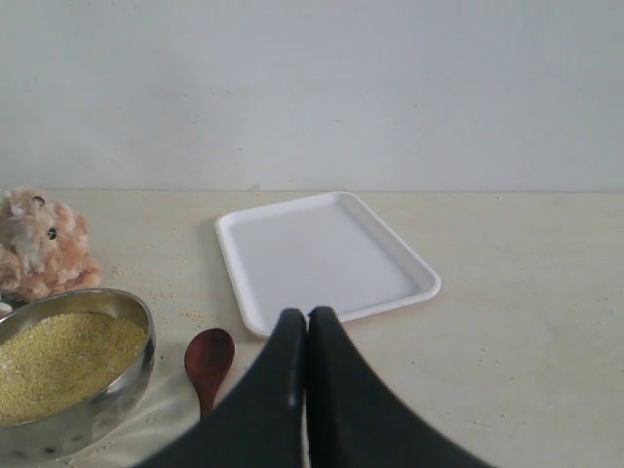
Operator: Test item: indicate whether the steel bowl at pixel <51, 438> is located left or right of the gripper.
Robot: left
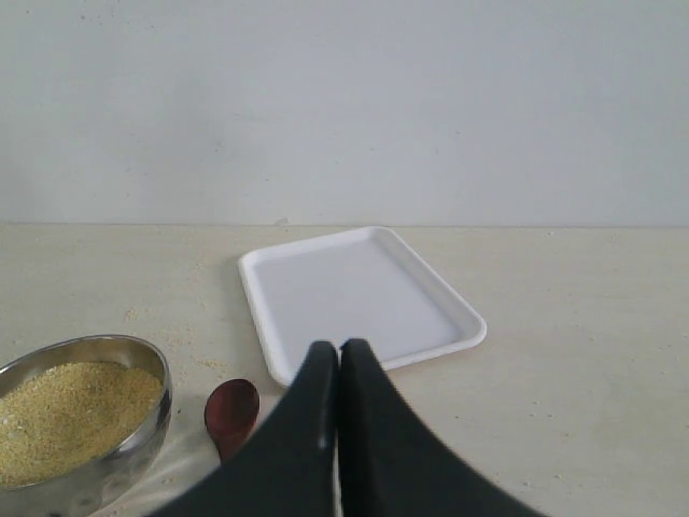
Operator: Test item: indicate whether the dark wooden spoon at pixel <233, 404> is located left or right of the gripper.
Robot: left
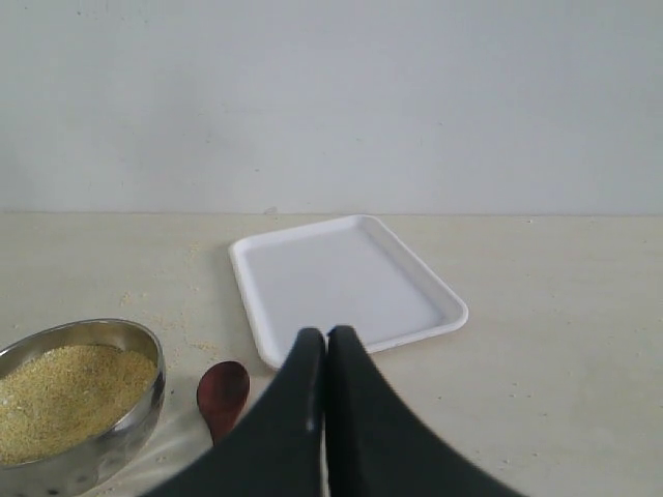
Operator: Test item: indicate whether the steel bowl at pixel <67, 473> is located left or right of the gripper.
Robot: left
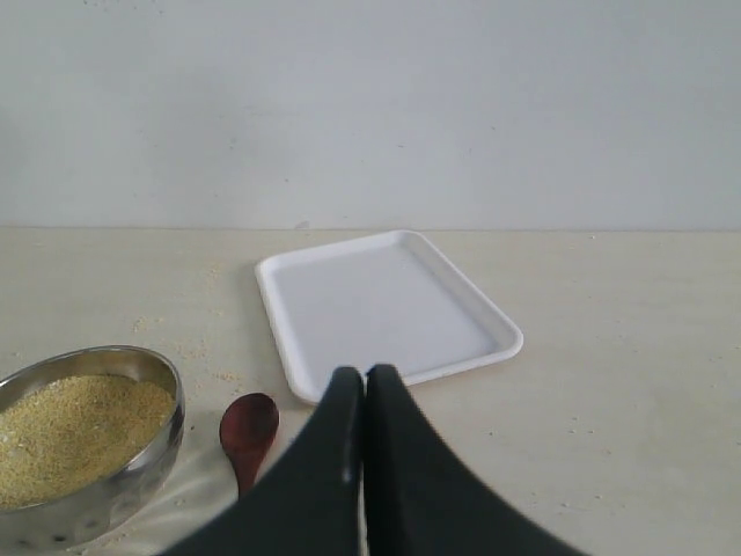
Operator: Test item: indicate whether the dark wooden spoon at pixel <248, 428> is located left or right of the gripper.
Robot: left
